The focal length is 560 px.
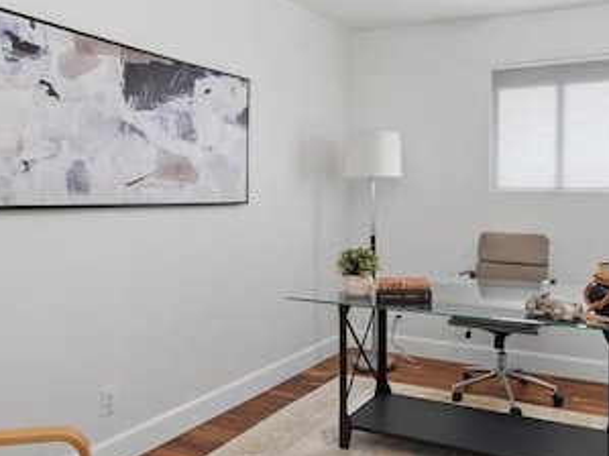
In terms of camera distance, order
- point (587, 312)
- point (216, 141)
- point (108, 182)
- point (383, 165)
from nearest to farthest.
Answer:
point (587, 312) < point (108, 182) < point (216, 141) < point (383, 165)

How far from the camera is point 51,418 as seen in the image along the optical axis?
2.67m

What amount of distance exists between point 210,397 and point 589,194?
9.16ft

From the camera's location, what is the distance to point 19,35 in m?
2.40

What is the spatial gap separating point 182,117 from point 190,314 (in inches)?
42.8

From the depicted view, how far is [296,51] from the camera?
4.02 metres

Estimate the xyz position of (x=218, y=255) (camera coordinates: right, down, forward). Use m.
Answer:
(-0.48, 0.15, 3.48)

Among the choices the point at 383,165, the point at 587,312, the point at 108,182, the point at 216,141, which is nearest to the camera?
the point at 587,312

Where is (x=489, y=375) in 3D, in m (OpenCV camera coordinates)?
(1.20, 0.94, 3.55)

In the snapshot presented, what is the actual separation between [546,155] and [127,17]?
2.88m

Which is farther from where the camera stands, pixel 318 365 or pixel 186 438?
pixel 318 365

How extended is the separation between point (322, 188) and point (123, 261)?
1.88 meters

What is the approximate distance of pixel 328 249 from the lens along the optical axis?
4.52m

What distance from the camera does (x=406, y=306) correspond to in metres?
2.60

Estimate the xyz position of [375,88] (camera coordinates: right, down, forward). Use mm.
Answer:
(604, -1158, 4540)

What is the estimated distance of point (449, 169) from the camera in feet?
14.0

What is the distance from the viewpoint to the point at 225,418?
3.45 metres

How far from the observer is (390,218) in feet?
14.9

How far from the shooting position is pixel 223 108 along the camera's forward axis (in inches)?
133

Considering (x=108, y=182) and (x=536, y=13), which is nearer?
(x=108, y=182)

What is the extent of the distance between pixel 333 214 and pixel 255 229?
0.99 metres

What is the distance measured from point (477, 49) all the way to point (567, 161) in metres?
1.09

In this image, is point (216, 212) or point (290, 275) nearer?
point (216, 212)
